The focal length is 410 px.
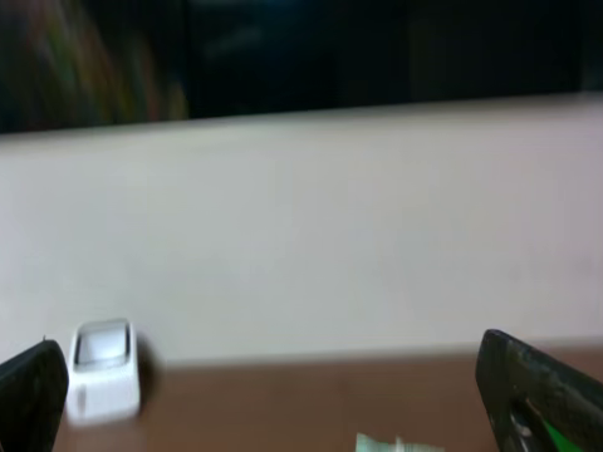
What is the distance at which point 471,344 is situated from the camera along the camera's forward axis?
64.6 centimetres

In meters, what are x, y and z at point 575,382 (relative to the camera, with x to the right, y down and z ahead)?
(0.046, 0.027, 0.073)

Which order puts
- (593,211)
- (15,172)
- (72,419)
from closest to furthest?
(72,419)
(15,172)
(593,211)

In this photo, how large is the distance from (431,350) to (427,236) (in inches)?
6.77

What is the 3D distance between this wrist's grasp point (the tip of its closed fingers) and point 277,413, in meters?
0.441

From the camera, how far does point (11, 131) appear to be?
0.598 m

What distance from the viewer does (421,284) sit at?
2.129 feet

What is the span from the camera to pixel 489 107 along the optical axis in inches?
24.27

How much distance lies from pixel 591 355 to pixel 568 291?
0.327 ft

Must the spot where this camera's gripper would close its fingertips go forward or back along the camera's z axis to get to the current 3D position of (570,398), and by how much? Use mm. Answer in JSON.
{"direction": "back", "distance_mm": 23}

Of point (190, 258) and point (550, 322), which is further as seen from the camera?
point (550, 322)

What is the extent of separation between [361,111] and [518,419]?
56.7 cm

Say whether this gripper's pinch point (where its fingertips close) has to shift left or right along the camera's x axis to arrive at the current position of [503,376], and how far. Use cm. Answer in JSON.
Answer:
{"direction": "right", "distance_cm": 5.1}

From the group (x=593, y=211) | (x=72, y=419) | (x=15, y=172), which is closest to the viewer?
(x=72, y=419)

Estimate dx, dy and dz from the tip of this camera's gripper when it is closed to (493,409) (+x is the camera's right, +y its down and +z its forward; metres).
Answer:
(0.051, 0.006, -0.001)

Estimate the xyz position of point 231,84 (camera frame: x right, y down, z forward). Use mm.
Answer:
(-107, -215, 610)

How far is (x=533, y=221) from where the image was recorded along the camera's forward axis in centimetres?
64.2

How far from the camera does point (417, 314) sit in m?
0.658

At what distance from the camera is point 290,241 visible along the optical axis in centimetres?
62.3

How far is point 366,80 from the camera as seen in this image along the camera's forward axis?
62.3 cm

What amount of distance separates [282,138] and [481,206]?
31.4 centimetres

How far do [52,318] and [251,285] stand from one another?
328 millimetres

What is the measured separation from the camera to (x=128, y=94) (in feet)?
1.971

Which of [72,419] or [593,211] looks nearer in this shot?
[72,419]

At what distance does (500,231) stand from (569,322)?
7.49 inches

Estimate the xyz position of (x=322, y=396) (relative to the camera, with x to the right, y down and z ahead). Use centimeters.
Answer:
(2.5, 21.7, 52.4)

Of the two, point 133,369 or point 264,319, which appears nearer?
point 133,369
